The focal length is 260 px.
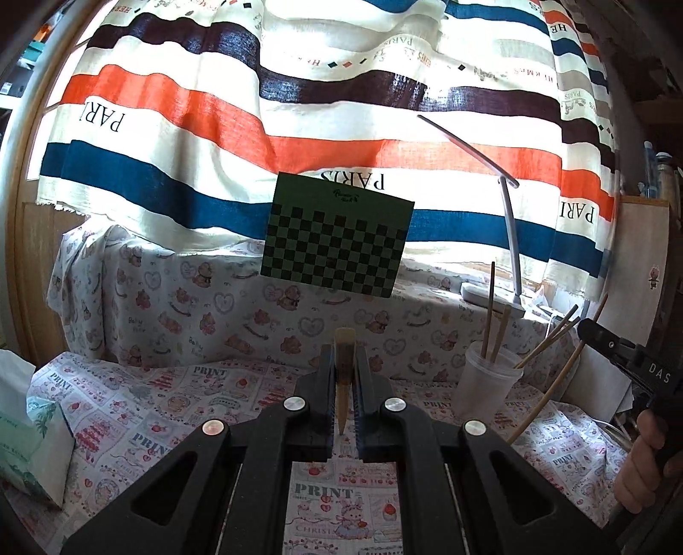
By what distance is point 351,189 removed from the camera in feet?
0.986

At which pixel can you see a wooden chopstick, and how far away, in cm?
(342,380), 10.8 cm

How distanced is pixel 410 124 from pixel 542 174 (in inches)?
10.53

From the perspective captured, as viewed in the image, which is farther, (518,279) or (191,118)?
(518,279)

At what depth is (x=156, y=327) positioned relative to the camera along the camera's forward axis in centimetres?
35.2

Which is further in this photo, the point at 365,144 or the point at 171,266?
the point at 365,144

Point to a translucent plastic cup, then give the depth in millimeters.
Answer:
[487,380], 296 millimeters

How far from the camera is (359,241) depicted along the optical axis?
321mm

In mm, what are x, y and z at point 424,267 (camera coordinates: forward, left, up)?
(486, -163, 33)

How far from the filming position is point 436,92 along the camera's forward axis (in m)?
0.398

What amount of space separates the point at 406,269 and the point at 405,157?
217mm

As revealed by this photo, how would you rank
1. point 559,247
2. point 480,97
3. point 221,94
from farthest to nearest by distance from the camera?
point 559,247, point 480,97, point 221,94

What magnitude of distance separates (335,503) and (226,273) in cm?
31.2

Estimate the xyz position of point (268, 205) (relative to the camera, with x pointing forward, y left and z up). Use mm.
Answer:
(382, 111, 122)

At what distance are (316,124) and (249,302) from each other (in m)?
0.275

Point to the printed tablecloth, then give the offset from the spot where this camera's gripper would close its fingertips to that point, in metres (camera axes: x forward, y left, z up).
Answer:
(171,410), offset (0.103, 0.196, -0.111)

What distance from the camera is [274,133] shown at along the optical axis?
0.337 meters

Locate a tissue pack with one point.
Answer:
(26,431)

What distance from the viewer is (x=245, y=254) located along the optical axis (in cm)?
38.0

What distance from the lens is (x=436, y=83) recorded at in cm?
38.9

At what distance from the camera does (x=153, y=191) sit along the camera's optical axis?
0.289m
